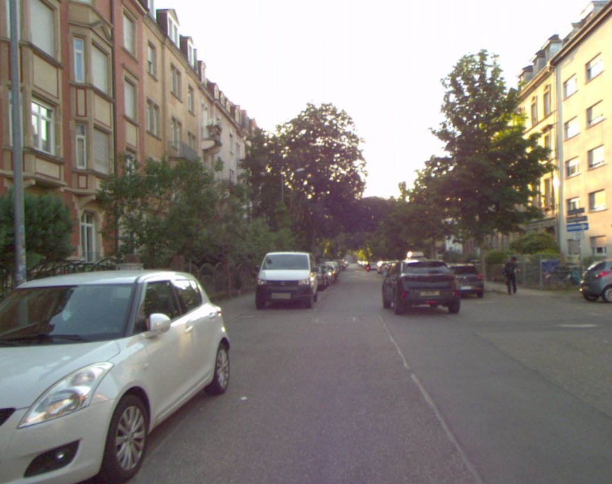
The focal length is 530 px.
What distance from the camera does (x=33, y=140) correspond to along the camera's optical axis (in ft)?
62.0

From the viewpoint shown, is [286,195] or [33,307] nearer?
[33,307]

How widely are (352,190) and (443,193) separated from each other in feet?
62.0

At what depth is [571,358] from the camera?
8246mm

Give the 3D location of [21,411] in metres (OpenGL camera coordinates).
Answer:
(-1.73, -1.05, -3.41)

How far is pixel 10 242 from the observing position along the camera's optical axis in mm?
8893

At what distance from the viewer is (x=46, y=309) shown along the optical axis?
15.2ft

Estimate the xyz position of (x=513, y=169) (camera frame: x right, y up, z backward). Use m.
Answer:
(9.59, 3.27, -23.76)

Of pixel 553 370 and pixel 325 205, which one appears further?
pixel 325 205

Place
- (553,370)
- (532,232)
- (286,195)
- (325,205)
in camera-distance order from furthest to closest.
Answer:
1. (286,195)
2. (325,205)
3. (532,232)
4. (553,370)

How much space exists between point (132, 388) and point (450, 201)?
23.3 meters

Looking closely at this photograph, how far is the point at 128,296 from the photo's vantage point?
4.84 meters

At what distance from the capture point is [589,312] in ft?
47.7

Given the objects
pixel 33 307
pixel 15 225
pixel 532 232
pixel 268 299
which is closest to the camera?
pixel 33 307

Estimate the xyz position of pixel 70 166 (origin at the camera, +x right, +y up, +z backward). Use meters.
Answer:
(-9.26, 2.96, -22.47)

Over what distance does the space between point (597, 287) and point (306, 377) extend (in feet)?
45.1

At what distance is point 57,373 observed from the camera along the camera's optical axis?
3868mm

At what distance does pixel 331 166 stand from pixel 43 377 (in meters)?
37.2

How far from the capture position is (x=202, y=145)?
4179cm

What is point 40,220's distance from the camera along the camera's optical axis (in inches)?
364

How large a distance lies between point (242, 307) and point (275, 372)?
11646 millimetres

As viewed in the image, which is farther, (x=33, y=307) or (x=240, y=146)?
(x=240, y=146)

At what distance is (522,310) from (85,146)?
60.0 ft
